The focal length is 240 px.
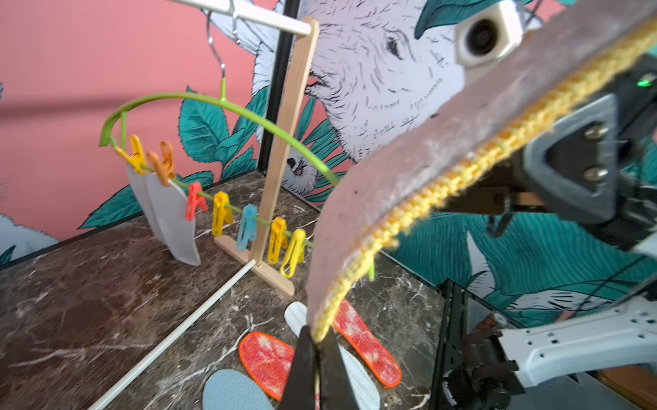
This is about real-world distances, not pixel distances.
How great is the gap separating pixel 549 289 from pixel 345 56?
76.4cm

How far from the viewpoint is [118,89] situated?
1.455 ft

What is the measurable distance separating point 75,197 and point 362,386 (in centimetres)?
64.8

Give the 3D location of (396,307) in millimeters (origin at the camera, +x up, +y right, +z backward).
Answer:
(-233, 164, -609)

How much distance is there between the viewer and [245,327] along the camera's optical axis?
454 mm

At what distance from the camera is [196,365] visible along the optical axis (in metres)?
0.384

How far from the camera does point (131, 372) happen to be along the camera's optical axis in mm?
333

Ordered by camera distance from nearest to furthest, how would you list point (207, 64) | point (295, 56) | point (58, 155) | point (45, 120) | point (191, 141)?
point (295, 56), point (45, 120), point (58, 155), point (207, 64), point (191, 141)

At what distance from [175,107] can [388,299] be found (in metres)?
0.674

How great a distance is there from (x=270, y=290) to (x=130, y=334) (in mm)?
242

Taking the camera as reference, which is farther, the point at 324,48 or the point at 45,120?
the point at 324,48

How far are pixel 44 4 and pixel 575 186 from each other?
0.620m

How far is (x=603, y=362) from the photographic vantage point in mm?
351

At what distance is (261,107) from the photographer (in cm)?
79.6

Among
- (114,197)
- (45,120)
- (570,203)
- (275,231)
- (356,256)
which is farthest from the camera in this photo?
(114,197)

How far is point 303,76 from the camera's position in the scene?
346mm

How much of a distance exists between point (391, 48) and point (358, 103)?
147 millimetres

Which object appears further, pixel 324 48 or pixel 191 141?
pixel 324 48

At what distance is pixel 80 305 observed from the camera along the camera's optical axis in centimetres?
38.9

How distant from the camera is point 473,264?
702mm

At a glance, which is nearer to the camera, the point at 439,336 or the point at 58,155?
the point at 58,155

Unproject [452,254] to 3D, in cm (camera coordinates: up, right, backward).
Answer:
(-13.2, 35.2, -72.0)

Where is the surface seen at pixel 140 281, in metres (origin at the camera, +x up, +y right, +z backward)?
(-0.136, -0.357, -0.450)
